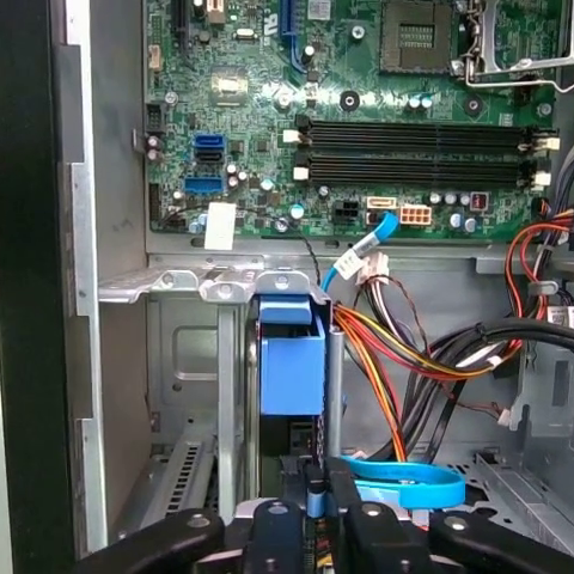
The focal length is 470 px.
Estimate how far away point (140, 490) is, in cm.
24.8
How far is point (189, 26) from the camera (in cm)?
26.7
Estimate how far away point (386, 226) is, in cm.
24.0
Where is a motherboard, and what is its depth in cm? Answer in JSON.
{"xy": [322, 116], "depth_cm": 27.8}
